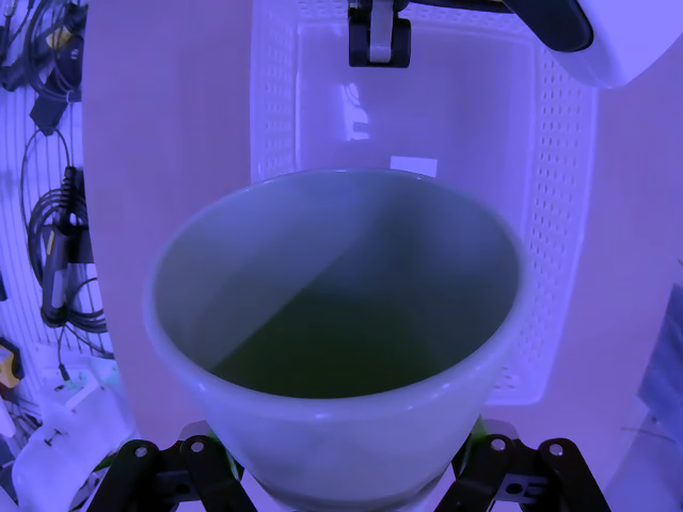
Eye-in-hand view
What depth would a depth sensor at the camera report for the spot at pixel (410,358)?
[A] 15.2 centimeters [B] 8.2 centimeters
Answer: A
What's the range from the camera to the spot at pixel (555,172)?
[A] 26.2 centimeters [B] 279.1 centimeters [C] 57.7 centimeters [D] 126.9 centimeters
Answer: A
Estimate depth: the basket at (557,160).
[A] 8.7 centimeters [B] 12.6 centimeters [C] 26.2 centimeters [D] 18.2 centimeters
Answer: C
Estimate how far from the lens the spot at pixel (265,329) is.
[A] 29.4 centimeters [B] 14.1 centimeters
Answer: B
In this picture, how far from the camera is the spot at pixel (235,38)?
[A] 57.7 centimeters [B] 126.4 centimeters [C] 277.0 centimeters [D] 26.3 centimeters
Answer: D
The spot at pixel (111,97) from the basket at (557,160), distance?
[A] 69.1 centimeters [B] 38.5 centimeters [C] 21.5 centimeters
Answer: B
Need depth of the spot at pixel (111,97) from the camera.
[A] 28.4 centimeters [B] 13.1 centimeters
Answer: A
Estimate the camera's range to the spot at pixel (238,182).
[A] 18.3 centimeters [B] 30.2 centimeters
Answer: B
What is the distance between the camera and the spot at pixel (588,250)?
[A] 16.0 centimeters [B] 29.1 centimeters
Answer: B
